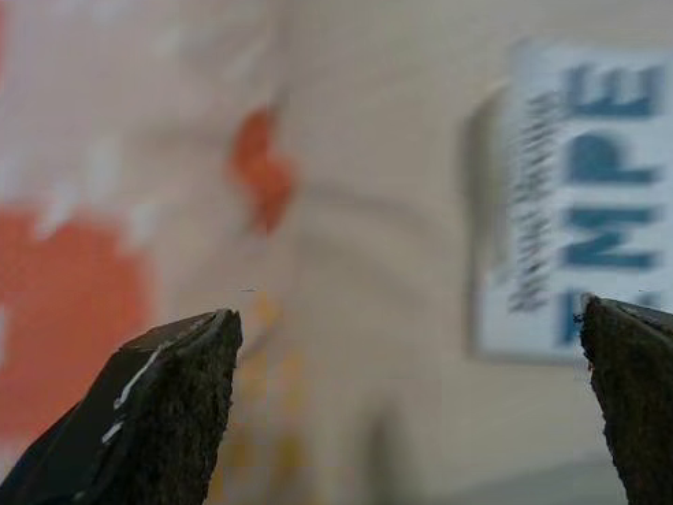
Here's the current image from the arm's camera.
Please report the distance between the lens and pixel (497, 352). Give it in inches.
Its depth is about 9.5 inches.
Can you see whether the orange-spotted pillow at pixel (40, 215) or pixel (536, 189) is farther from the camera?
Pixel (536, 189) is the farther one.
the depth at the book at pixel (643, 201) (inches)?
It's roughly 9.3 inches from the lens.
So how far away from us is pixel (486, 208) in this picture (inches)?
Estimated at 10.2 inches.
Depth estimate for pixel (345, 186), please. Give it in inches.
11.6 inches, roughly.
